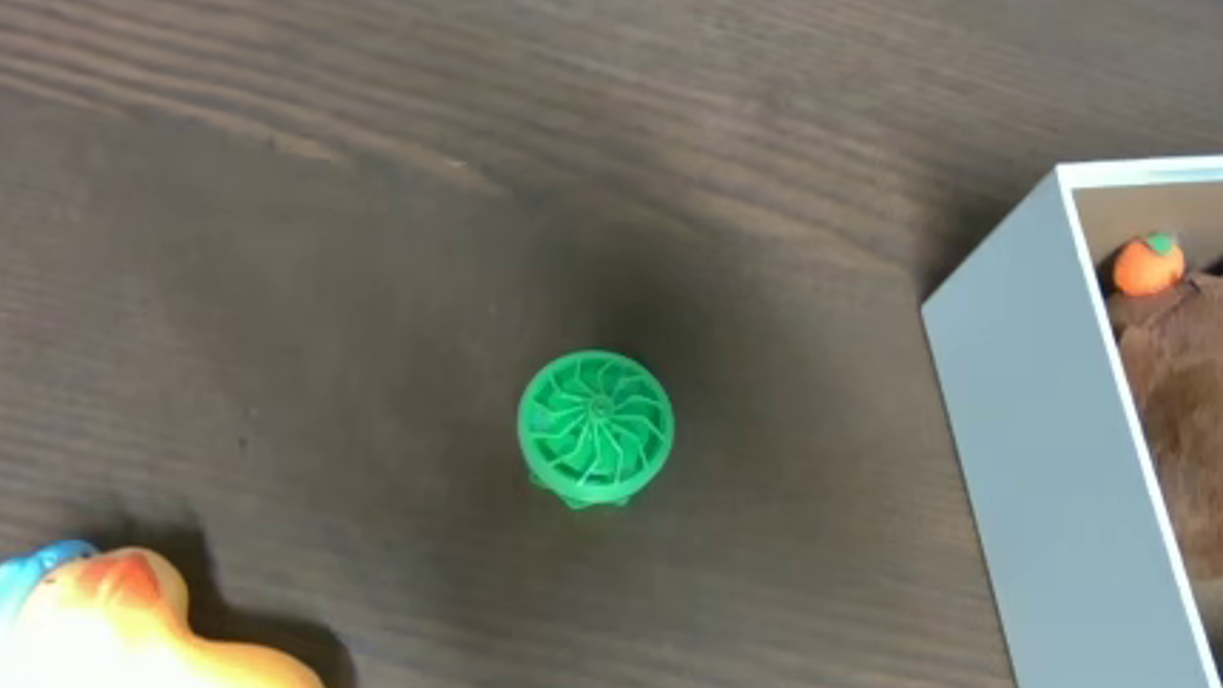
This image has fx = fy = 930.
Input: How wide is the green round toy at (x=595, y=419), so I know how far to open the claw in centimeters? Round it. Just the number.
Output: 5
Input: The yellow duck or the green round toy at (x=595, y=419): which one is nearer the camera?
Output: yellow duck
Input: Depth reading at the small round toy at (x=1153, y=260) in centimeters? Round it. Just the number.
Output: 33
